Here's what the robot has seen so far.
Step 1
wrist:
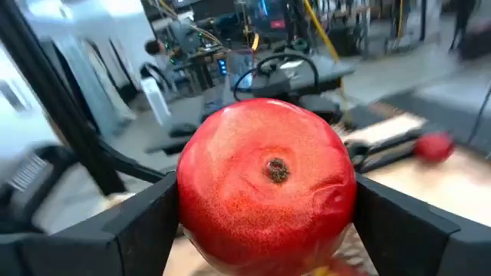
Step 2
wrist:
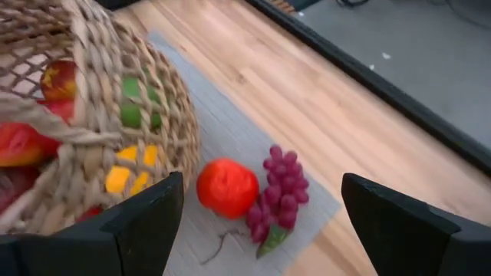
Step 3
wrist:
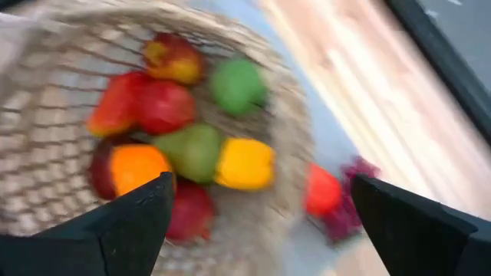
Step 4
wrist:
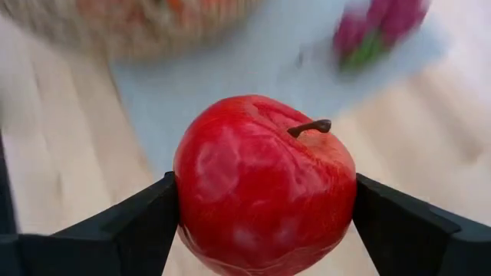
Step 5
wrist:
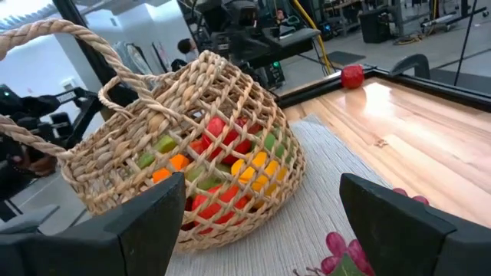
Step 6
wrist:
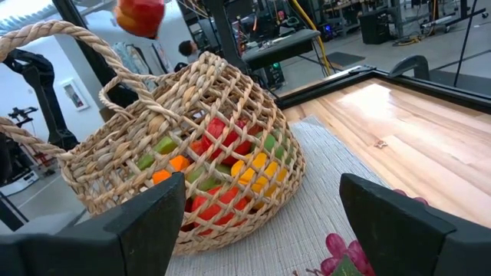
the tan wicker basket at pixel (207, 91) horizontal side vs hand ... left
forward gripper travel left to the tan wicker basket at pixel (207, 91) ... 7 inches
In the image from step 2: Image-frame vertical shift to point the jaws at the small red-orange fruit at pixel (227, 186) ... down
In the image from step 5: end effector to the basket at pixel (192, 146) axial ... 6 inches
